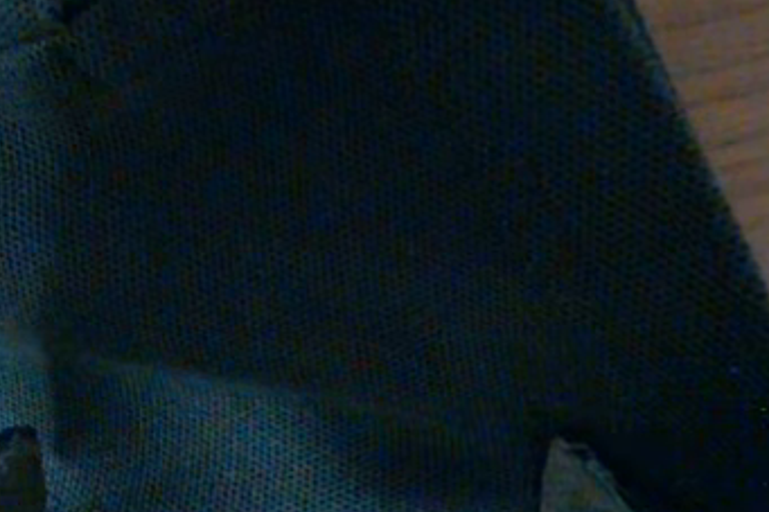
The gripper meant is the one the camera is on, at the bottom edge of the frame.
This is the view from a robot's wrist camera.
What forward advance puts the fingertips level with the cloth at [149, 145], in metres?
About 0.017 m along the axis.
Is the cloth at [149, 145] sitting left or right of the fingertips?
Going by the photo, left.
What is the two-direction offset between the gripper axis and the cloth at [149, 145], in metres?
Move the gripper 0.019 m left and 0.041 m up.
